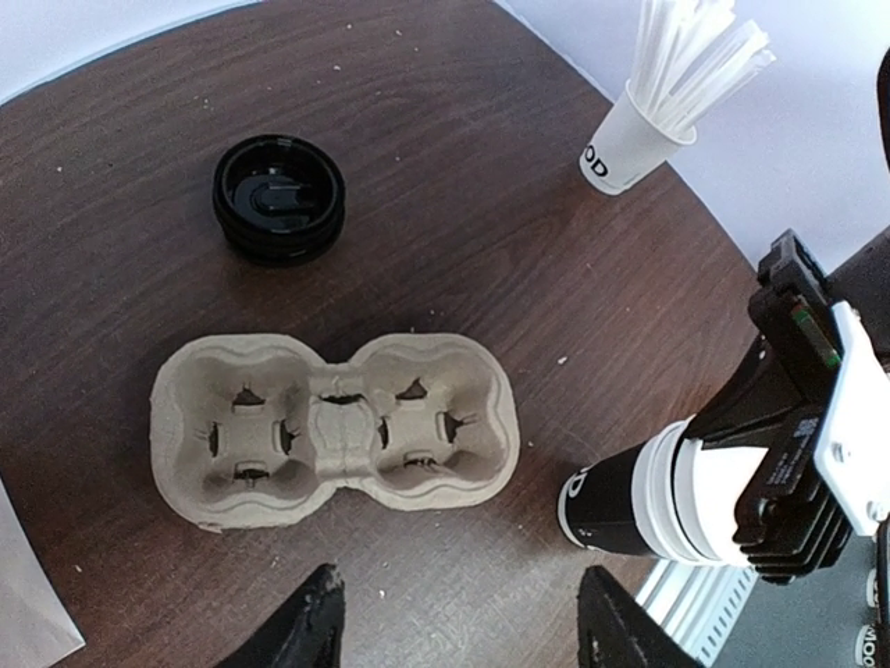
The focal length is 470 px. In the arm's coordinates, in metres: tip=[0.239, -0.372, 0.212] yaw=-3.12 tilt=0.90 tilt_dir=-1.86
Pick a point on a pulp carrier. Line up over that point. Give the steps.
Pulp carrier: pixel (334, 433)
Where the gripper would land: (344, 555)
Gap right in the picture ≈ -0.016 m
Gap up in the picture ≈ 0.067 m
Picture right, in the arm's axes = (cos(yaw), sin(yaw)) = (cos(-3.12), sin(-3.12)) = (-1.000, -0.022)
Picture up, in the arm's axes = (-sin(yaw), cos(yaw)) = (0.022, -1.000)
Move = gap right × picture right + gap up × picture up = -0.016 × (-1.000, -0.022) + 0.067 × (0.022, -1.000) = (0.017, -0.067) m
New position = tip + move = (0.239, -0.372) + (0.017, -0.067) = (0.256, -0.439) m
Distance to move = √(0.017² + (-0.067)²) = 0.069 m
Already lined up (within 0.02 m)? 0.069 ≥ 0.02, so no
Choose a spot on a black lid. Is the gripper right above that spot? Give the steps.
Black lid: pixel (278, 199)
Where the gripper would land: (344, 555)
Gap right in the picture ≈ -0.074 m
Gap up in the picture ≈ 0.221 m
Picture right, in the arm's axes = (cos(yaw), sin(yaw)) = (cos(-3.12), sin(-3.12)) = (-1.000, -0.022)
Picture up, in the arm's axes = (-sin(yaw), cos(yaw)) = (0.022, -1.000)
Move = gap right × picture right + gap up × picture up = -0.074 × (-1.000, -0.022) + 0.221 × (0.022, -1.000) = (0.079, -0.219) m
New position = tip + move = (0.239, -0.372) + (0.079, -0.219) = (0.318, -0.591) m
Distance to move = √(0.079² + (-0.219)²) = 0.233 m
Lined up (within 0.02 m)? 0.233 ≥ 0.02, so no
